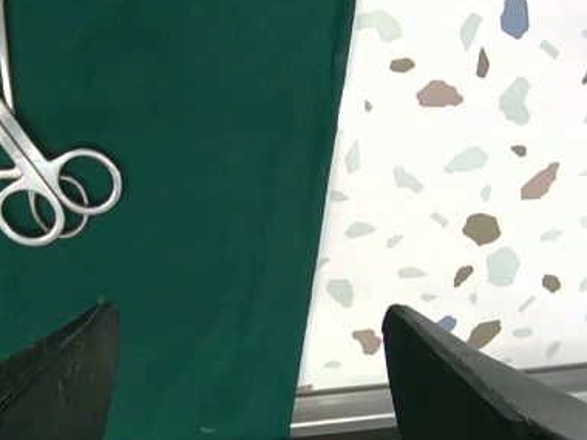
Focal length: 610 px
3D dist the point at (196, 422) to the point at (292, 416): 0.05 meters
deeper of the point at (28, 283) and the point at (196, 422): the point at (196, 422)
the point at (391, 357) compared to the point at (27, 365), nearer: the point at (27, 365)
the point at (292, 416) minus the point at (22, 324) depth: 0.06 meters
